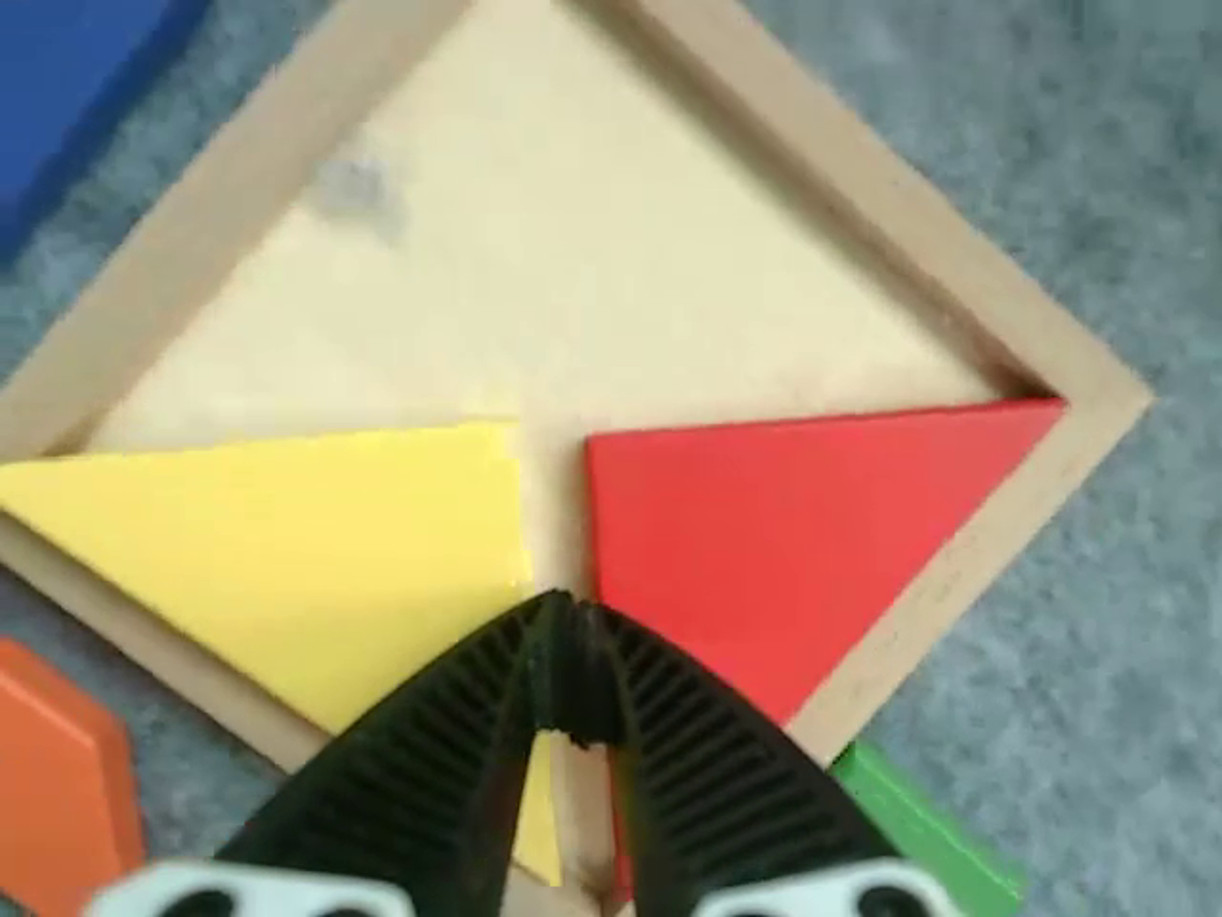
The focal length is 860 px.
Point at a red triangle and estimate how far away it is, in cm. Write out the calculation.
Pixel: (757, 543)
Edge pixels: (823, 418), (842, 656)
Apparent size = sqrt((842 - 823)^2 + (656 - 418)^2) = 239 px
True size: about 3.4 cm
Depth = focal length * true size / apparent size = 860 * 3.4 / 239 = 12.2 cm
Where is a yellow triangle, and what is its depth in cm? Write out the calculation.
Pixel: (325, 562)
Edge pixels: (256, 441), (277, 696)
Apparent size = sqrt((277 - 256)^2 + (696 - 441)^2) = 256 px
True size: about 3.3 cm
Depth = focal length * true size / apparent size = 860 * 3.3 / 256 = 11.1 cm
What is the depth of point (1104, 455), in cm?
13.2
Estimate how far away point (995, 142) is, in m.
0.12
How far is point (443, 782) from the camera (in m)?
0.09
